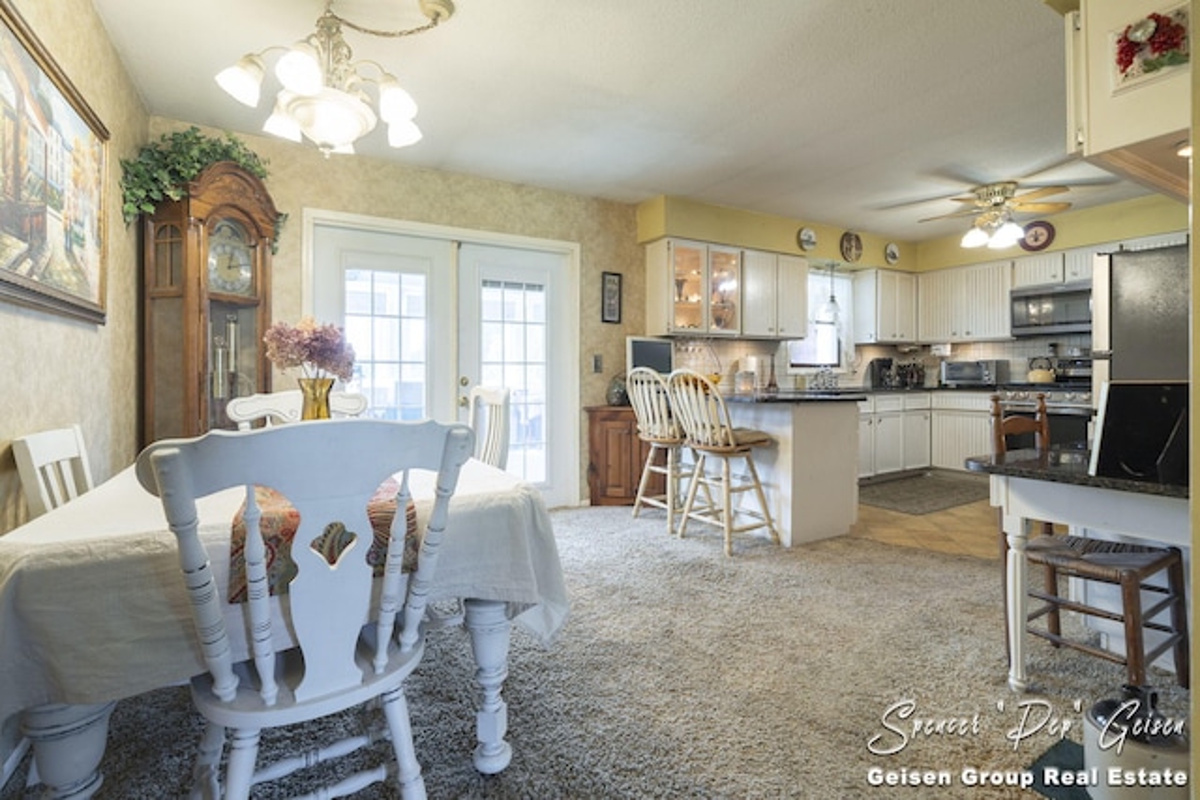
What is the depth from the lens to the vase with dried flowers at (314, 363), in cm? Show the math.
Edge pixels: (309, 319), (309, 420)
True size across the line of sight ≈ 32.4 cm
Apparent size = 420 - 319 = 101 px
Focal length ≈ 570 px
Distance = focal length × true size / apparent size = 570 × 32.4 / 101 = 182.9 cm
